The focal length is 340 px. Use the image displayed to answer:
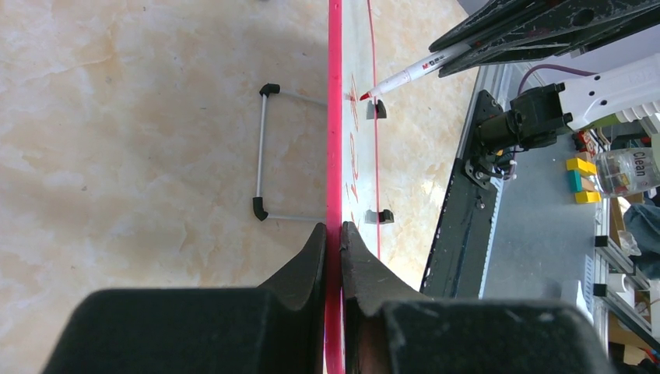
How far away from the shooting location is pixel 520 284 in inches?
23.95

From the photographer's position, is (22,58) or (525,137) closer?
(22,58)

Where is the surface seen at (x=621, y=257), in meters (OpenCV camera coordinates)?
(0.721, 0.177, 0.838)

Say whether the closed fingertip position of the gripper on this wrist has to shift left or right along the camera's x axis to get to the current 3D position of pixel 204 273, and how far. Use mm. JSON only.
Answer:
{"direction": "left", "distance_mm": 125}

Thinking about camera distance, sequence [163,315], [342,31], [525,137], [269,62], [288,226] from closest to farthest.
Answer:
[163,315] → [342,31] → [288,226] → [269,62] → [525,137]

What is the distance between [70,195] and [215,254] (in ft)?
0.422

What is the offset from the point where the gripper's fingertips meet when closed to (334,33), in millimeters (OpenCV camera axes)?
(-1, -93, 11)

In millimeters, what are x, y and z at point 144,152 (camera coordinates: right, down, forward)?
(-177, -32, 309)

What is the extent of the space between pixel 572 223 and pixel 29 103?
0.958 metres

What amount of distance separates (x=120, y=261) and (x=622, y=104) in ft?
2.001

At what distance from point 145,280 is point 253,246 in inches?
4.00

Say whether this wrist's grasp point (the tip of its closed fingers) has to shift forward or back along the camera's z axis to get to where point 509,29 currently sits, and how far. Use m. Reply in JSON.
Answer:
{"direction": "forward", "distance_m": 0.042}

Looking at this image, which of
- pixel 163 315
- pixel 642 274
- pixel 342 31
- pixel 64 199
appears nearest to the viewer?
pixel 163 315

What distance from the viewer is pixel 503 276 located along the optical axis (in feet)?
1.923

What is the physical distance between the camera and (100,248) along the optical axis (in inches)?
10.93

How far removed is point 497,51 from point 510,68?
647mm

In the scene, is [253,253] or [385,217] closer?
[253,253]

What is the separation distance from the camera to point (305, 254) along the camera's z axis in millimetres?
105

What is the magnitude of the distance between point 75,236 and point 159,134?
0.112m

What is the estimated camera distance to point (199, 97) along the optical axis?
0.347 m

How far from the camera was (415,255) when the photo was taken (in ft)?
1.572

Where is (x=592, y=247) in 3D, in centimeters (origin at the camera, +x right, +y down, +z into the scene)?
(62.8, 14.7, 81.2)

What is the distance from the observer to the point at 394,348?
0.102 ft

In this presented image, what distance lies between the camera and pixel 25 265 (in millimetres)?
250

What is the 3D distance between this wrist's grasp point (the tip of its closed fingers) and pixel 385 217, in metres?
0.278

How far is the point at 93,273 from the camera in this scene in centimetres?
27.2

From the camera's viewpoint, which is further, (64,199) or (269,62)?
(269,62)
